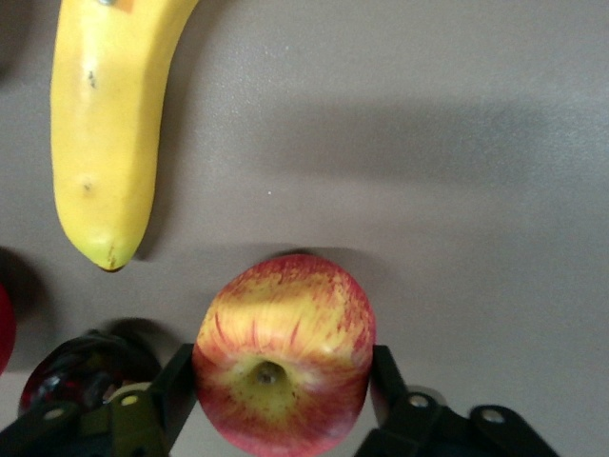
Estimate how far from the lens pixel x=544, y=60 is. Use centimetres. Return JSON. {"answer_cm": 14.8}
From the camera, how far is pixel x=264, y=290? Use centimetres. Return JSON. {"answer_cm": 13.3}
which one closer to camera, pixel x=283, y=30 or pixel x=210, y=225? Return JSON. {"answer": "pixel x=283, y=30"}
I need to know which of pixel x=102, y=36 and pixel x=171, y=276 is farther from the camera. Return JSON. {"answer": "pixel x=171, y=276"}
